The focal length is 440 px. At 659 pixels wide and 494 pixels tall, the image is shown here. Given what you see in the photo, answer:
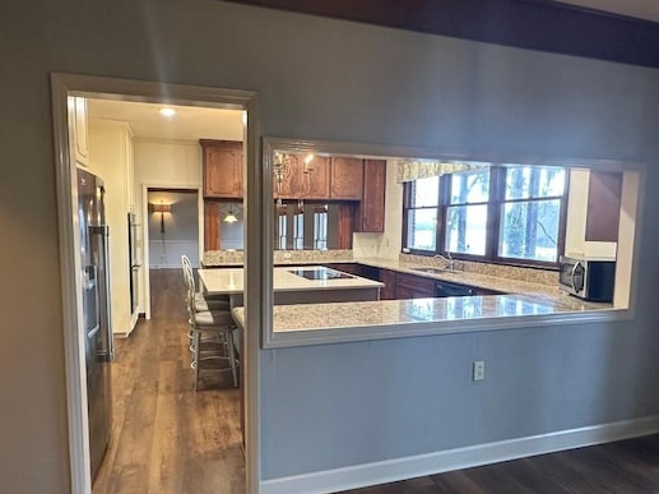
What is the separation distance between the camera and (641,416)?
314 centimetres

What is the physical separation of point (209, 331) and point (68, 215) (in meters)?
2.26

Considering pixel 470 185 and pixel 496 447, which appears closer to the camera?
pixel 496 447

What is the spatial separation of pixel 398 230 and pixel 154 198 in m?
7.87

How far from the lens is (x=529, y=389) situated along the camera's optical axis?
2.81 meters

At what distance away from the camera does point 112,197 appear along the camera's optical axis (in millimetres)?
5554

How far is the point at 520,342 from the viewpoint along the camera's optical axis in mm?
2771

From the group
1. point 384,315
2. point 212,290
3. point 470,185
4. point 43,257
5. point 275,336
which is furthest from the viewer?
point 470,185

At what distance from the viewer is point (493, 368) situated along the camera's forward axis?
2.71 metres

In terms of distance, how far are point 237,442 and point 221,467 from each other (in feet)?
1.11

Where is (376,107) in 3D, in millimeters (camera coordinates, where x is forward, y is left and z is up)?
(2346, -244, 726)

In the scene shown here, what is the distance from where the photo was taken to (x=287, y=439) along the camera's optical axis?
7.42 ft

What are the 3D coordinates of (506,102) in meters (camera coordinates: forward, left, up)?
(2.62, -1.02, 0.83)

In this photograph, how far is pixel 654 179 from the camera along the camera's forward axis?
302 cm

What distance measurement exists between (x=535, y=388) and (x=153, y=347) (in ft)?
13.3

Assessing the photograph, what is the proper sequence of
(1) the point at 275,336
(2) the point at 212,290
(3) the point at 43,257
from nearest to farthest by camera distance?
1. (3) the point at 43,257
2. (1) the point at 275,336
3. (2) the point at 212,290

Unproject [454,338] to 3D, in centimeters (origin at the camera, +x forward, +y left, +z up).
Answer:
(261, -74, -55)

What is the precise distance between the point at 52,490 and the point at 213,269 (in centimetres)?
416

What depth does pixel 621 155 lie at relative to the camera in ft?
9.61

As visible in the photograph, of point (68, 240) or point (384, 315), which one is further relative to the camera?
point (384, 315)

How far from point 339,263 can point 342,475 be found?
15.0 feet

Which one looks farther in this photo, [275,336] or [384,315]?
[384,315]

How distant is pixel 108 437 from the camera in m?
2.82
